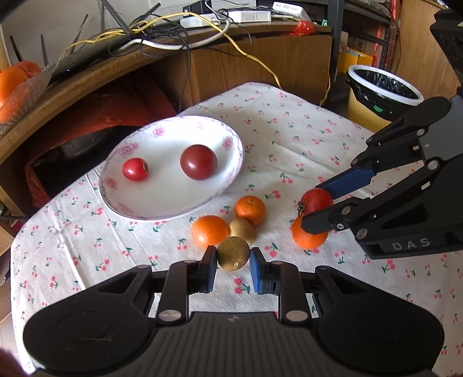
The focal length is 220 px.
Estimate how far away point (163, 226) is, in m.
0.223
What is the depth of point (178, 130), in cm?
29.9
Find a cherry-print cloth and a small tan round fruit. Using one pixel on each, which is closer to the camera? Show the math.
Cherry-print cloth: at (74, 244), depth: about 20.7 cm
Small tan round fruit: at (233, 249), depth: about 15.1 cm
Compare the depths: 15.1 < 20.7
Answer: small tan round fruit
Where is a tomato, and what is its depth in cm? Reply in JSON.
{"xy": [134, 168], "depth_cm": 24.1}
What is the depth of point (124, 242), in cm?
21.1
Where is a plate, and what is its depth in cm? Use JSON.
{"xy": [167, 195], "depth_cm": 24.1}
